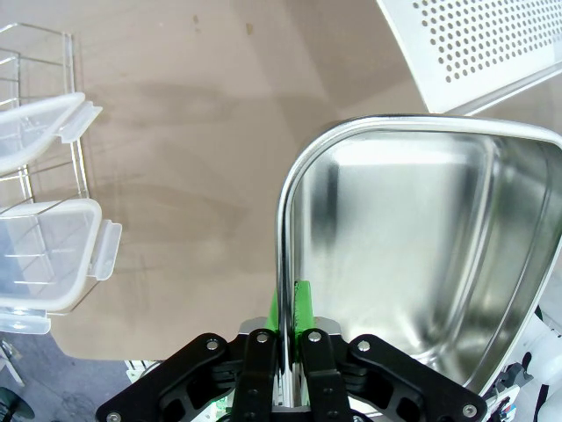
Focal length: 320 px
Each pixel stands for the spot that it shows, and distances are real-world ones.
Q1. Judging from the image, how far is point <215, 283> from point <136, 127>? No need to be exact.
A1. 207 mm.

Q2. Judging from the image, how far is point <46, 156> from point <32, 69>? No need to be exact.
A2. 115 mm.

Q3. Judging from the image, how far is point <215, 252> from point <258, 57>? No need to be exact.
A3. 225 mm.

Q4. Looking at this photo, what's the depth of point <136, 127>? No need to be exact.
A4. 315 mm.

